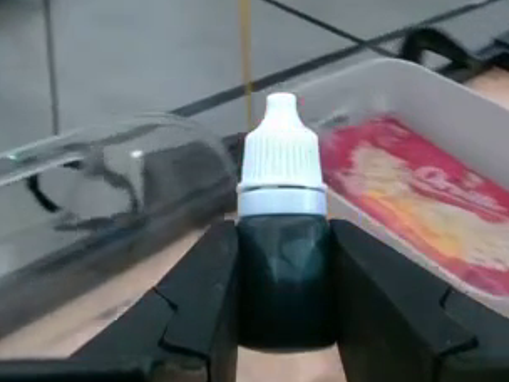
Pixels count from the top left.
[request] What's the span of the small dark bottle @ (285, 237) along its longest direction?
A) 9 mm B) 15 mm C) 28 mm D) 50 mm
[reply] D) 50 mm
[request] How wide is the white cap @ (282, 186), for grasping purposes? Give it in mm.
[reply] 14 mm.
[request] Do you know how wide the small dark bottle @ (285, 237) is? Give it in mm.
[reply] 16 mm.
